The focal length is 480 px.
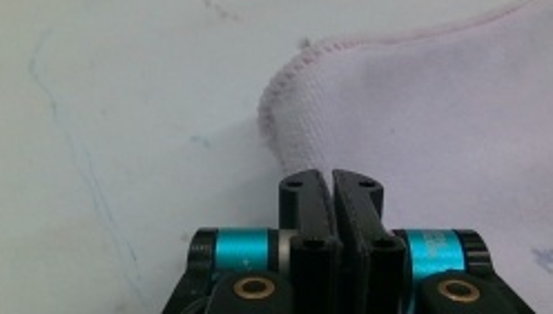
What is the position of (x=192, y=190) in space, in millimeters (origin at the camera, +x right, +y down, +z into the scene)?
(-25, 10, 144)

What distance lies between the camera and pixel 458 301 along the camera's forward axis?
67mm

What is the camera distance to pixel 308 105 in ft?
0.462

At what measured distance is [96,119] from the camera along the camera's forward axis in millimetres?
159

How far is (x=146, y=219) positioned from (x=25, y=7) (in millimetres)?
110

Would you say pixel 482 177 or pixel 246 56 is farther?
pixel 246 56

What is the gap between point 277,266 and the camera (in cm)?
8.2

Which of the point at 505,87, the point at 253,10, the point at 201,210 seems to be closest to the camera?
the point at 201,210

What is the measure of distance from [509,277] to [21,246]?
13.6 cm

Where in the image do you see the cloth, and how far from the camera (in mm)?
(529, 112), 168 mm

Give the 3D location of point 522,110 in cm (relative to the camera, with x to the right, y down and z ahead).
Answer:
(8.5, -1.6, 16.8)

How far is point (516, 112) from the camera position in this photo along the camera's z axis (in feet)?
0.548

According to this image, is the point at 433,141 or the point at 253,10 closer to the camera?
the point at 433,141

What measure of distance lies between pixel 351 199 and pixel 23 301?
0.294ft

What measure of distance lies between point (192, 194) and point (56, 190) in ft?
0.132

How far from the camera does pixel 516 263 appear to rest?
13.6 centimetres

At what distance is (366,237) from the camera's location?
0.267 feet

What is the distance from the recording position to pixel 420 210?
14.0 centimetres
